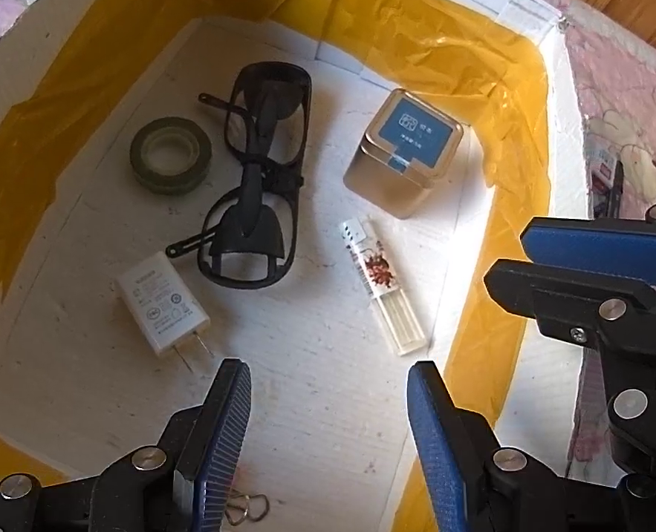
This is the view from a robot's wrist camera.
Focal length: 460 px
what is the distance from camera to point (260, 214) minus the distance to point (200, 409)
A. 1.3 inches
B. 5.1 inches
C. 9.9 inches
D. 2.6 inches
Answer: B
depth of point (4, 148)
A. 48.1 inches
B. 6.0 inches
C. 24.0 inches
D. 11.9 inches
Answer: B
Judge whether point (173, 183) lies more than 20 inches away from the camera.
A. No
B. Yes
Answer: A
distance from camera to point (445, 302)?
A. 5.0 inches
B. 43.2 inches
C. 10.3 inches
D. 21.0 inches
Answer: C
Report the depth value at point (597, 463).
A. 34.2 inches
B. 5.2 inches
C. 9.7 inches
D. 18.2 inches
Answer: C
